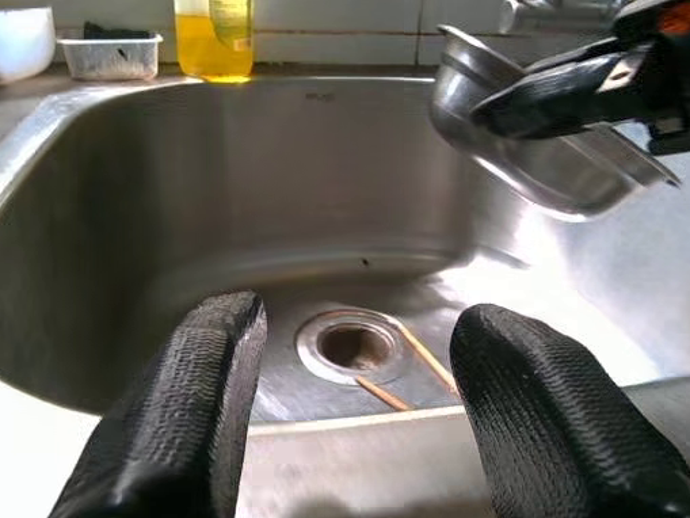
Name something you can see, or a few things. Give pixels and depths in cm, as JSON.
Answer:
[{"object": "steel bowl", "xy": [536, 147], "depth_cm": 27.3}]

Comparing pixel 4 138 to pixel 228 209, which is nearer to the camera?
pixel 4 138

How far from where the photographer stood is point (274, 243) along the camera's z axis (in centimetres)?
56.0

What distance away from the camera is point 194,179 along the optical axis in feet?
1.62

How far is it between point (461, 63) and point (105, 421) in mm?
248

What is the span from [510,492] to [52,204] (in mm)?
282

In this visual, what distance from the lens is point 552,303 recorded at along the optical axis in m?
0.52

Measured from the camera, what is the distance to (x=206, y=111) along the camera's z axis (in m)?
0.49

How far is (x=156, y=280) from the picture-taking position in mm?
467

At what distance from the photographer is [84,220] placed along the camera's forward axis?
34.6 cm

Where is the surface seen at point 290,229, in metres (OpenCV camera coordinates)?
(-0.056, -0.030, 0.564)

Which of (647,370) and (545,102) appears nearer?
(545,102)

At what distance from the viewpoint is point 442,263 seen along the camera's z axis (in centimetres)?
58.1

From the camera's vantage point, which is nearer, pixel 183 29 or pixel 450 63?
pixel 450 63

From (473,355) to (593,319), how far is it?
0.43 meters

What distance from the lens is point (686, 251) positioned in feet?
1.31

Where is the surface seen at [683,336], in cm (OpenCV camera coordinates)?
(23.9, 5.5, 39.8)

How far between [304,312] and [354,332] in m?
0.05
